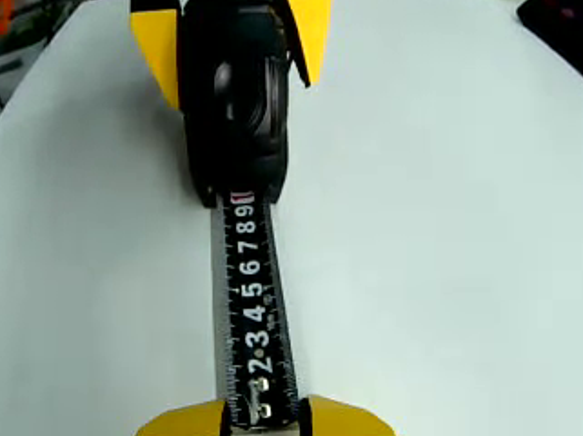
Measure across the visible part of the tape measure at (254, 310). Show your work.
Physical span ≈ 2.1 cm
Edge pixels: (228, 314), (284, 306)
Apparent span = √((284 - 228)² + (314 - 306)²) = 57 px
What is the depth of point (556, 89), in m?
0.266
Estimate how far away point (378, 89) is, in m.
0.251
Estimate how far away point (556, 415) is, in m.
0.114
